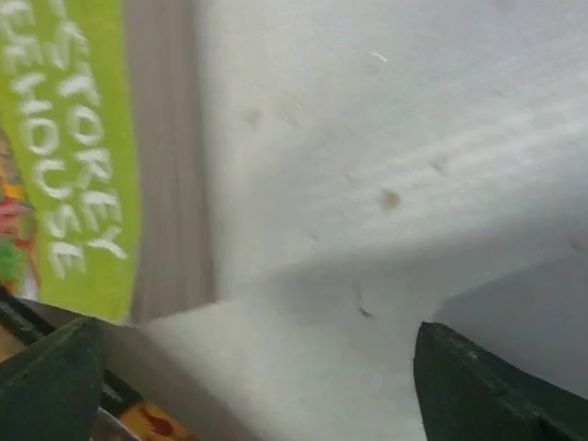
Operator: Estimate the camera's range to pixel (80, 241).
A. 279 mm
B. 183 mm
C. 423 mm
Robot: B. 183 mm
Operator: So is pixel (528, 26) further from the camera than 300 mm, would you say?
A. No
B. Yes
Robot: A. No
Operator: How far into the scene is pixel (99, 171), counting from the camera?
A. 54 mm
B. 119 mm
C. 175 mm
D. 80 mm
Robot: C. 175 mm
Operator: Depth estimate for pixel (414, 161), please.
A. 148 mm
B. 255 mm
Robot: A. 148 mm
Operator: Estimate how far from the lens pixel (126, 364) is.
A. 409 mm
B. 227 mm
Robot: B. 227 mm
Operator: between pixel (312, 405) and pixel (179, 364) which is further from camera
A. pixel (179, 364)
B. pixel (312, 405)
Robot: A. pixel (179, 364)
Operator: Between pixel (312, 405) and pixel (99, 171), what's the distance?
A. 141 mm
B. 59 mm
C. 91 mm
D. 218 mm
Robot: C. 91 mm
